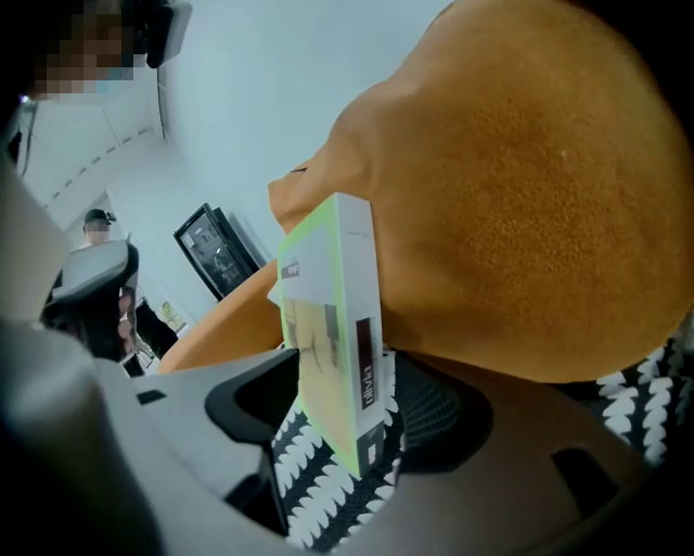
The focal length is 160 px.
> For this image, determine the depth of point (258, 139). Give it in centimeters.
47.3 centimeters
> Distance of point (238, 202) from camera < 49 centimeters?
no
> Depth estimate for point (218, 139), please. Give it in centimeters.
61.3 centimeters
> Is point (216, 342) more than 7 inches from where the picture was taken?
yes
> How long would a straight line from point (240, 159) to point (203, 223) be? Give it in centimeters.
53.1 centimeters
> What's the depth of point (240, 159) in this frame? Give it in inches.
24.4 inches
